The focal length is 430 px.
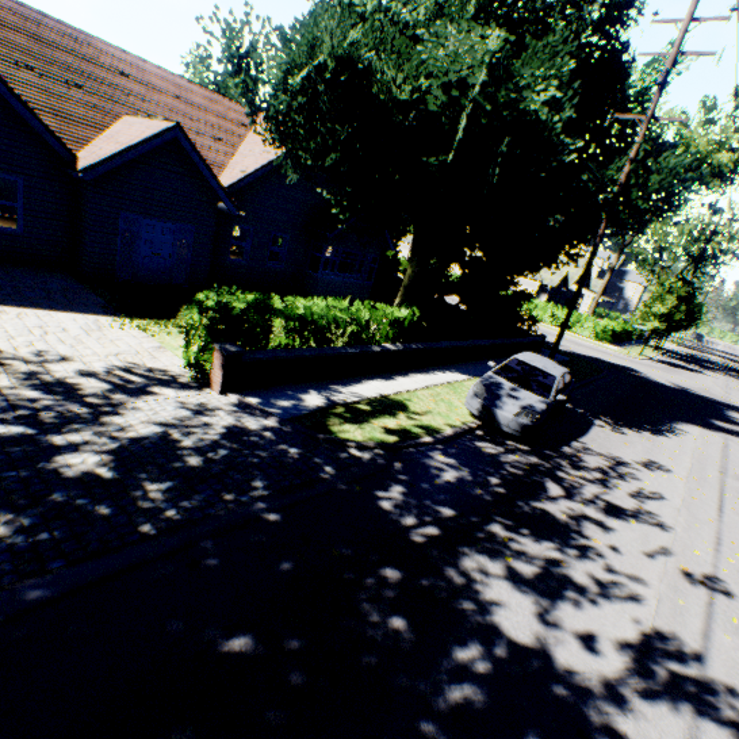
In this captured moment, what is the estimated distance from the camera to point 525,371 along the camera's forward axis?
11497 millimetres

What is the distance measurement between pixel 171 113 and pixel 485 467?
18580 millimetres

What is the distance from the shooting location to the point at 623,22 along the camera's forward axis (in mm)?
12940

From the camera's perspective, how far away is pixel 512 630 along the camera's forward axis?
4.92m

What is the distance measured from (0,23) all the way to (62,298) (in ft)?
33.0

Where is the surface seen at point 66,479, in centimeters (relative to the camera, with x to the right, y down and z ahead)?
(-368, 136, 540)

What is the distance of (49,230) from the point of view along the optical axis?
14.2 metres

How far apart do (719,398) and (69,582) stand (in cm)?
3119

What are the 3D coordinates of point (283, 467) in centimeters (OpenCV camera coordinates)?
(-134, 156, 685)

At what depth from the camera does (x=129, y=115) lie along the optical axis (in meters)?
15.9

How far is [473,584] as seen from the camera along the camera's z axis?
547cm

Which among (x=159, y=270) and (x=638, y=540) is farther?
(x=159, y=270)

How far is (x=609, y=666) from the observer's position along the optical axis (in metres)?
4.76

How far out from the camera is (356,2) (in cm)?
1330

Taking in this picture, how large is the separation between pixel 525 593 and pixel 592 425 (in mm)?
9288

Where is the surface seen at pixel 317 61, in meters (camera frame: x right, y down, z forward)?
(-1.30, -7.88, 11.26)

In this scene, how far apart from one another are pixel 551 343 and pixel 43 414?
2775cm

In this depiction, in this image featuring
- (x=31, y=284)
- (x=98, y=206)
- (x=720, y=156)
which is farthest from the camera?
(x=720, y=156)

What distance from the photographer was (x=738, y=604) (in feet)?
21.2

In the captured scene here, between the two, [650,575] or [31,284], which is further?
[31,284]

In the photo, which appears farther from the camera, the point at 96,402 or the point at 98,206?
the point at 98,206

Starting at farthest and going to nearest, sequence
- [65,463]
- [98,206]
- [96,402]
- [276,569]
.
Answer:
[98,206] → [96,402] → [65,463] → [276,569]

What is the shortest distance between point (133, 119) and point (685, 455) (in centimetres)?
2128
